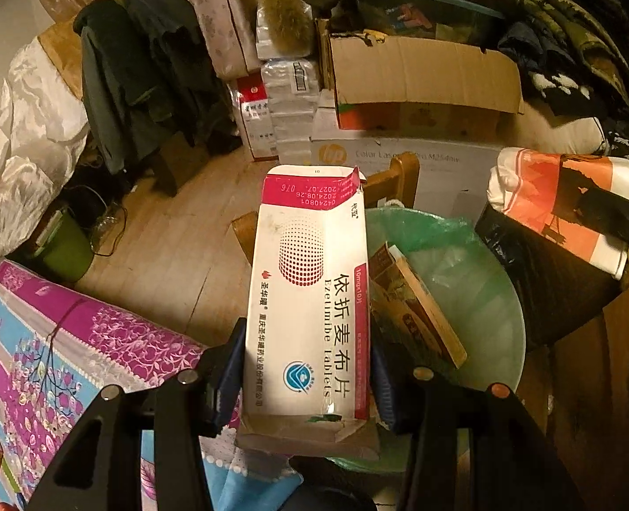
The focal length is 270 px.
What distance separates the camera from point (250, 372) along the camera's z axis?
0.314ft

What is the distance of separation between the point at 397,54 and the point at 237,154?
114.7 centimetres

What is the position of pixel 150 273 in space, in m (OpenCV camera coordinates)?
(-0.665, 0.074, 0.959)

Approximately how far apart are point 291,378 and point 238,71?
1138 millimetres

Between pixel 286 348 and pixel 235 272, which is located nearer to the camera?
pixel 286 348

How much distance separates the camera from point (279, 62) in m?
0.665

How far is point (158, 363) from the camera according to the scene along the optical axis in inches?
9.01

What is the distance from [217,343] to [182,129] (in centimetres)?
97.0

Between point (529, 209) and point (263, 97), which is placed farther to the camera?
point (263, 97)

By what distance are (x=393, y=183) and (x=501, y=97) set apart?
334mm

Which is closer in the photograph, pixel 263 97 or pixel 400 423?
pixel 400 423

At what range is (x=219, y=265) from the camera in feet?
3.134

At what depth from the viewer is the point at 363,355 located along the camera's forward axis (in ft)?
0.318

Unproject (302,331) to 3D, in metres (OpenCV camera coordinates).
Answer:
(-0.005, 0.030, 0.105)

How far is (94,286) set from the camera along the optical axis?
942 millimetres

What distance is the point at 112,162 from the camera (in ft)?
2.584

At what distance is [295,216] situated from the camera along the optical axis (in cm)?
13.0
